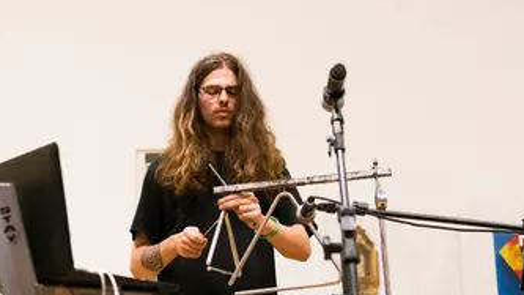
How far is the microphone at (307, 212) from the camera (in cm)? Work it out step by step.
Opposite edges: (305, 201), (305, 225)
Physical size across the view ≈ 5.6 cm
Size in the image = 225 - 201 = 24 px
Focal length ≈ 780 px
Distance from the camera = focal length * physical size / size in the image = 780 * 5.6 / 24 = 182.0 cm
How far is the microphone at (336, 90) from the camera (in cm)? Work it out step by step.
Opposite edges: (339, 63), (330, 111)
Physical size across the view ≈ 11.0 cm
Size in the image = sqrt((339 - 330)^2 + (111 - 63)^2) = 49 px
Distance from the camera = focal length * physical size / size in the image = 780 * 11.0 / 49 = 175.1 cm
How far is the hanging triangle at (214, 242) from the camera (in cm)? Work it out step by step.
Opposite edges: (226, 211), (212, 272)
Physical size across the view ≈ 15.5 cm
Size in the image = sqrt((226 - 212)^2 + (272 - 211)^2) = 63 px
Distance from the camera = focal length * physical size / size in the image = 780 * 15.5 / 63 = 191.9 cm
